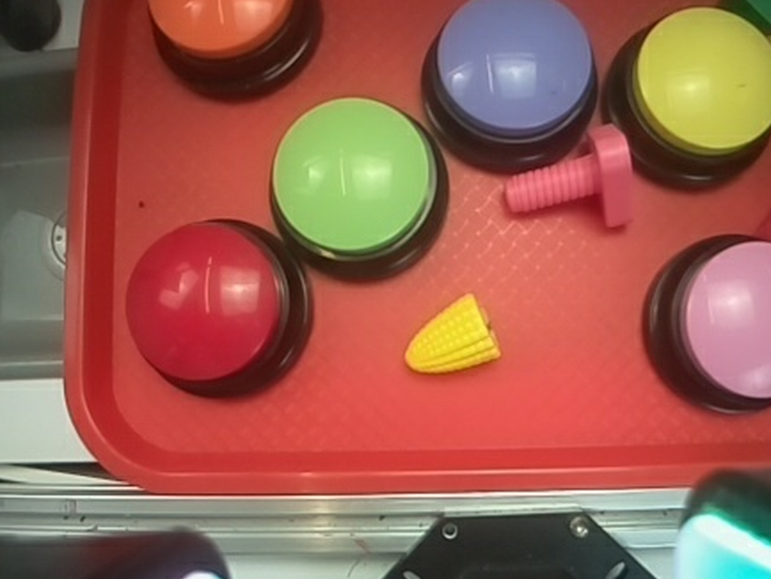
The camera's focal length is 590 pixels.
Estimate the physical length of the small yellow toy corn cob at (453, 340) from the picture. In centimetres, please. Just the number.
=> 4.2
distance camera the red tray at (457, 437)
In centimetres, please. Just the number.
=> 28.8
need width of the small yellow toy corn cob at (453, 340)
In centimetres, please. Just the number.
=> 2.8
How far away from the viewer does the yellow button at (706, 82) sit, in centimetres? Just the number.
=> 26.3
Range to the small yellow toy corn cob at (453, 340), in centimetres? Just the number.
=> 26.8
